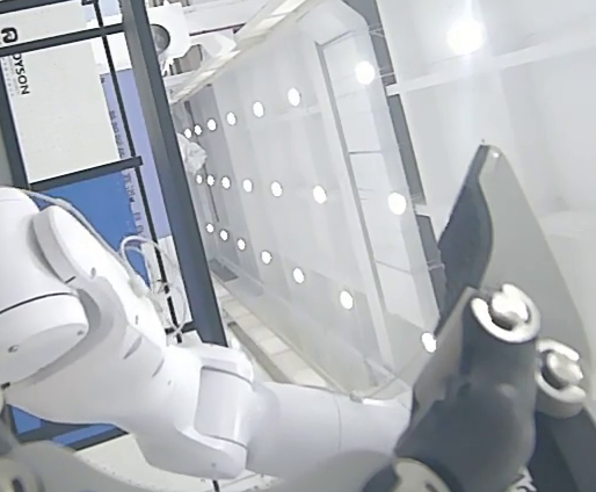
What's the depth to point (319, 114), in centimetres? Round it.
594 cm
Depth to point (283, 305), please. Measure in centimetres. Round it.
701 cm
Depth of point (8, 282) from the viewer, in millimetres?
290 mm
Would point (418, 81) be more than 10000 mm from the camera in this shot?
no
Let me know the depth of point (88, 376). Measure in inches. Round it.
14 in
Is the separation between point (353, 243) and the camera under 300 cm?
no
